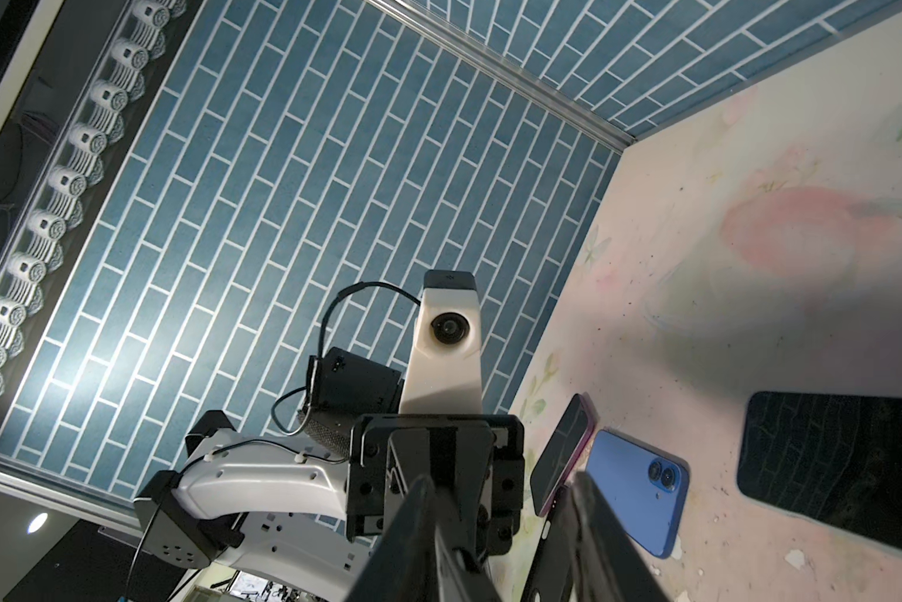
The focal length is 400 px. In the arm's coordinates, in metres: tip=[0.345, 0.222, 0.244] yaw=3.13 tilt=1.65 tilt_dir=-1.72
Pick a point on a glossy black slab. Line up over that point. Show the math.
Glossy black slab: at (897, 477)
Where the gripper would land: below the image
Error right in the image ≈ 0.031 m
Error up in the image ≈ 0.089 m
Image right, in the arm's axes = (cos(yaw), sin(yaw)) = (cos(3.13), sin(3.13)) = (-1.000, 0.012)
Image up, in the arm's axes = (-sin(yaw), cos(yaw)) = (-0.012, -1.000)
Move = error right × image right + error up × image up = 0.031 × (-1.000, 0.012) + 0.089 × (-0.012, -1.000) = (-0.032, -0.089) m
Target = tip + move = (0.345, 0.222) + (-0.032, -0.089) = (0.313, 0.133) m
Distance to move = √((-0.032)² + (-0.089)²) = 0.095 m
Lined up to begin with (within 0.02 m)? 0.095 ≥ 0.02, so no
